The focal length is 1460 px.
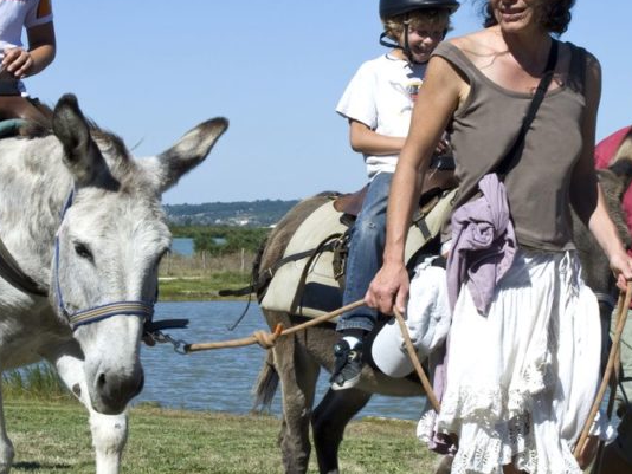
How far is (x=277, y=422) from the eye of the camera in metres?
19.8

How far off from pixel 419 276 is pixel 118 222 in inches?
46.4

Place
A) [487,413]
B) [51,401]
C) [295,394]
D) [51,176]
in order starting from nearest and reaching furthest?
[487,413] → [51,176] → [295,394] → [51,401]

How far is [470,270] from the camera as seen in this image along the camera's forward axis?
5130 mm

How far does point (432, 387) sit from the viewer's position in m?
5.61

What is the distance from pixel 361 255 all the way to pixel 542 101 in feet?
7.55

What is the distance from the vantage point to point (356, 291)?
725 cm

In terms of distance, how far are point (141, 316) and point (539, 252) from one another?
150 cm

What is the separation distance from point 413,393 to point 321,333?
79 cm

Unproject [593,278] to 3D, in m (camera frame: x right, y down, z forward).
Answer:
(1.32, 0.20, 6.91)

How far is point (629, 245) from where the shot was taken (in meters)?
6.80

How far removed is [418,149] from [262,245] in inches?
178

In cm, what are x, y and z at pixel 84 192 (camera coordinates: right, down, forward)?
(-91, -18, 573)

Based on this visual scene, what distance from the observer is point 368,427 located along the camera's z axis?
19.6m

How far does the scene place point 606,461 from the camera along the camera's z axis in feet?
23.3

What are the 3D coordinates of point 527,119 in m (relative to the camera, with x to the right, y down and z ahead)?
(0.74, -0.41, 5.11)

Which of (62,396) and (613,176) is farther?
(62,396)

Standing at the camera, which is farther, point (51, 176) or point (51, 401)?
point (51, 401)

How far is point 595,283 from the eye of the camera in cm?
691

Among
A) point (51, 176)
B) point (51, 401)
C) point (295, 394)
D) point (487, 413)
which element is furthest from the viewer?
point (51, 401)

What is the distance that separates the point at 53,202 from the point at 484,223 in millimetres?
1907

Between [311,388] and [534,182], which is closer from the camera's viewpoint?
[534,182]

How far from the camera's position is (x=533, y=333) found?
5.07 metres
